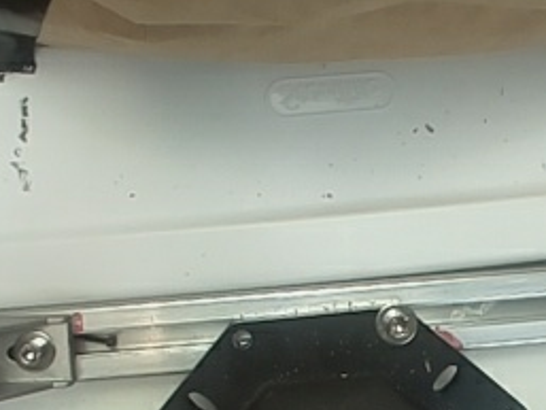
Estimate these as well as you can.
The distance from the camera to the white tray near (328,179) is 10.4 inches.
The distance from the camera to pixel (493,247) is 10.3 inches.
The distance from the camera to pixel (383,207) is 10.4 inches.
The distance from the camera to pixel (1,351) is 9.8 inches.
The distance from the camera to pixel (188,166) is 10.4 inches.
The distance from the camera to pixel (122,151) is 10.4 inches.
